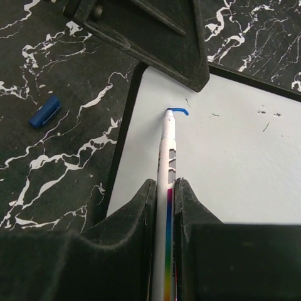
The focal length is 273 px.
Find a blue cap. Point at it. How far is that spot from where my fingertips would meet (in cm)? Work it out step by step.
Where the fingertips would meet: at (165, 185), depth ≈ 14.9 cm
Blue cap: at (44, 111), depth ≈ 30.3 cm
Forward = object depth - fingertip depth = 30.3 - 14.9 = 15.4 cm
Right of the fingertips ≈ -14.5 cm
Down from the fingertips ≈ -6.5 cm
Distance = √(forward² + right² + down²) = √(15.4² + (-14.5)² + (-6.5)²) = 22.1 cm
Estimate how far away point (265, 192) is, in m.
0.245
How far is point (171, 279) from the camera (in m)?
0.104
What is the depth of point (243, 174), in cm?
23.0
